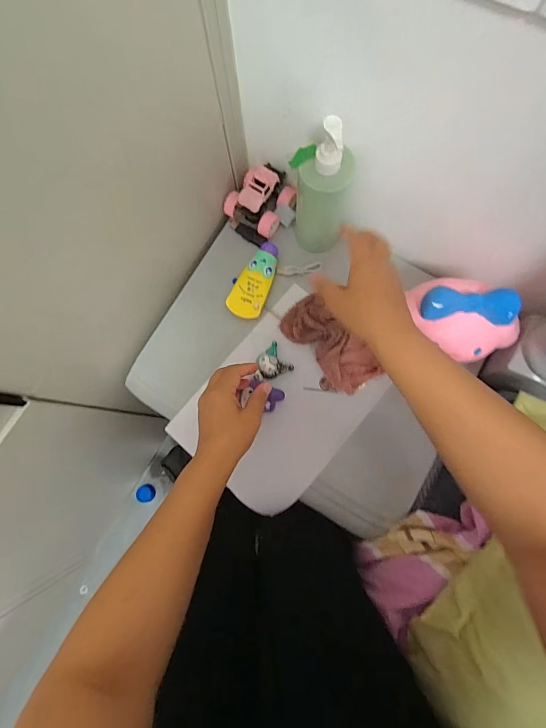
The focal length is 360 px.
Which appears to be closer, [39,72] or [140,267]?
[39,72]

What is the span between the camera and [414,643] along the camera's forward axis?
0.432m

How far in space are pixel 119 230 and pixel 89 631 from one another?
1.376 ft

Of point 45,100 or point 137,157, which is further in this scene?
point 137,157

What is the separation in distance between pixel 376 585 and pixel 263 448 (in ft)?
0.762

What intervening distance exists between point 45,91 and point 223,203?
24.4 cm

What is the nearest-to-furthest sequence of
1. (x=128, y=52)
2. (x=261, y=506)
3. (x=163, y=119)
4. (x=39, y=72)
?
(x=39, y=72) < (x=128, y=52) < (x=163, y=119) < (x=261, y=506)

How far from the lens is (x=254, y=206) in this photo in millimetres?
523

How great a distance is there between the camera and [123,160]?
17.37 inches

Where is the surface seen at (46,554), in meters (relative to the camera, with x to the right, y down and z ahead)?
(-0.463, 0.391, 0.736)

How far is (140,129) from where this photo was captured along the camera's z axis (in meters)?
0.443

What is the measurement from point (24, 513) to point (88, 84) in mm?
707

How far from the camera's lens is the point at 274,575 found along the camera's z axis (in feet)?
1.681

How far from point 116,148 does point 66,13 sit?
0.396ft

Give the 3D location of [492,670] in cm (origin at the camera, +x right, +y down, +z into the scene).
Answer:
(21.7, 30.3, 35.5)

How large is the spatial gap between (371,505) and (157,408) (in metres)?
0.412

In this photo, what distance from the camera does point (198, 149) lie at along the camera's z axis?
0.499 m

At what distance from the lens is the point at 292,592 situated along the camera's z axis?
508 millimetres

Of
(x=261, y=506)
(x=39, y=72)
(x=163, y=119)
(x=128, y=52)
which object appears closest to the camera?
(x=39, y=72)

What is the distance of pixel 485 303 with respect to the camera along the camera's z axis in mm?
403

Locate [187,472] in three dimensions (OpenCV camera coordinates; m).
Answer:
(-0.089, 0.112, 0.374)

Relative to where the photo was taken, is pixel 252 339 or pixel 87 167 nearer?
pixel 87 167

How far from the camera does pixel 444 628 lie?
396mm
